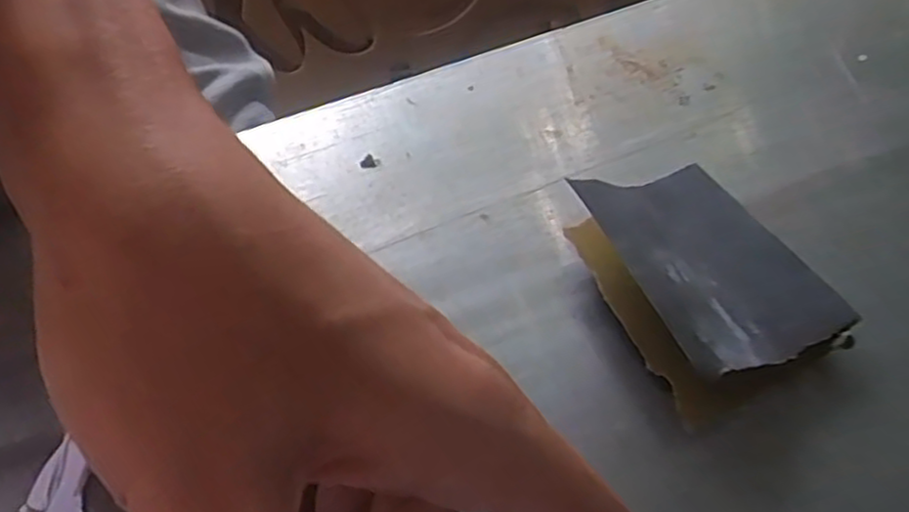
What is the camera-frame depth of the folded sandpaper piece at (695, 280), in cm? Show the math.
Edges: (566, 179), (717, 416)
Real size parallel to the image plane ≈ 7.7 cm
Size in the image = √((717 - 566)² + (416 - 179)²) = 281 px
Focal length ≈ 740 px
Distance from the camera = focal length × real size / size in the image = 740 × 7.7 / 281 = 20.3 cm
